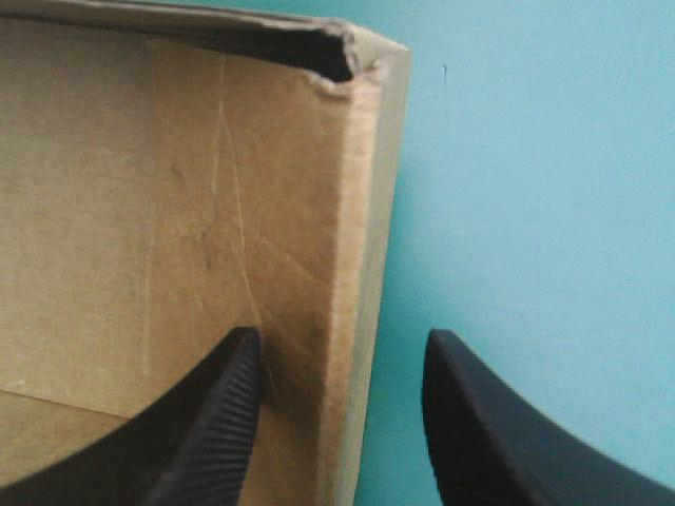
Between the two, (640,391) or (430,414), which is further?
(640,391)

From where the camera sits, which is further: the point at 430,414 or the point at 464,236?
the point at 464,236

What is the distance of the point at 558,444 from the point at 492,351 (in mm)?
172

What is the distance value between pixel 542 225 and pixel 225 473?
7.82 inches

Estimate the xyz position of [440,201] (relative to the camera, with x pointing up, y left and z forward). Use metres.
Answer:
(0.013, -0.051, 0.255)

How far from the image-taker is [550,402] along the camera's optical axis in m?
0.235

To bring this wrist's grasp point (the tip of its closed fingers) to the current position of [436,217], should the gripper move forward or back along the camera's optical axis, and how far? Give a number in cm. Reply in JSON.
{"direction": "forward", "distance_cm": 13.1}

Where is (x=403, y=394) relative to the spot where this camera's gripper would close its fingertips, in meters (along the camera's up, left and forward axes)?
(-0.046, -0.030, 0.122)

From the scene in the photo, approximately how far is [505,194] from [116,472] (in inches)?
8.65

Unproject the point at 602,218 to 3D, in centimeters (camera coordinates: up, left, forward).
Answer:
(0.5, -12.3, 24.3)

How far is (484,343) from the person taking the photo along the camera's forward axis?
24.2 cm

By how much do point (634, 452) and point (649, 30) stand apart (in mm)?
195

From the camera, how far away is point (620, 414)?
0.230m

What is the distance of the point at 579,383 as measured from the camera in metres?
0.234

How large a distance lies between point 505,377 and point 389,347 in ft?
0.177

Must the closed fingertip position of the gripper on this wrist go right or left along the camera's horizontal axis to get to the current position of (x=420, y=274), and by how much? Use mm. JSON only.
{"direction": "right", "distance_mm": 39}

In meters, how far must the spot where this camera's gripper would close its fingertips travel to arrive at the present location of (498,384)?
0.040

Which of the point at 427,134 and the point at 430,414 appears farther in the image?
the point at 427,134

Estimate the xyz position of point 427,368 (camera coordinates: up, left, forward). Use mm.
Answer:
(-31, -20, 115)

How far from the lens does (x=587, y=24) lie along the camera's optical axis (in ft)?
0.843

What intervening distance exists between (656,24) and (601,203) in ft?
0.302

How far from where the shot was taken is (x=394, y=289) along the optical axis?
0.252m

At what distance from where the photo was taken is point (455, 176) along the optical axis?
25.5 centimetres

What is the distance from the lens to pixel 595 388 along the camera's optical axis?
23.3 centimetres

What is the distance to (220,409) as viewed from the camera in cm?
8.7
